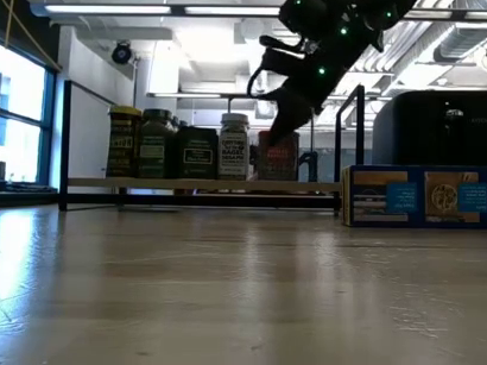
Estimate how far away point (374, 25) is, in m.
0.540
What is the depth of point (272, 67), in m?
0.527
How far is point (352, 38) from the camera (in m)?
0.514
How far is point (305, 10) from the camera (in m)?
0.541
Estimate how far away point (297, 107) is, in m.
0.482
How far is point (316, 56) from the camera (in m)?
0.533
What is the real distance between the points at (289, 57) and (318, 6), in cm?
8.3
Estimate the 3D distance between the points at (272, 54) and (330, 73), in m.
0.083
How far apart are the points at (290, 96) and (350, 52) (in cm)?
11.3
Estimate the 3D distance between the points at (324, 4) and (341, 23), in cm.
4.5
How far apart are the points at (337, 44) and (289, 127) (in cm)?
13.5
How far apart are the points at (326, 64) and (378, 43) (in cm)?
7.3
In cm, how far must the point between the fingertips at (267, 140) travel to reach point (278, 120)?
4.2
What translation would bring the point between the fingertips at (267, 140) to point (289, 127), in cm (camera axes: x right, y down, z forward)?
3.2, -1.8, -2.8
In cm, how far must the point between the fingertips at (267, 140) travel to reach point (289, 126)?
4.8
